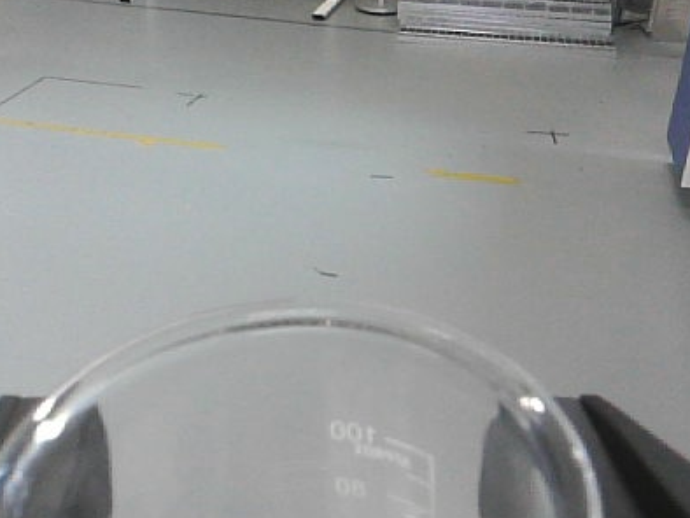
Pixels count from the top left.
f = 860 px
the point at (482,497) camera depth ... 11.0 centimetres
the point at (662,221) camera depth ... 246.6 centimetres
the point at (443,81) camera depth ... 344.9 centimetres
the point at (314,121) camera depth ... 302.8 centimetres
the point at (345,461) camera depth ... 11.4 centimetres
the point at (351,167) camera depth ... 270.5 centimetres
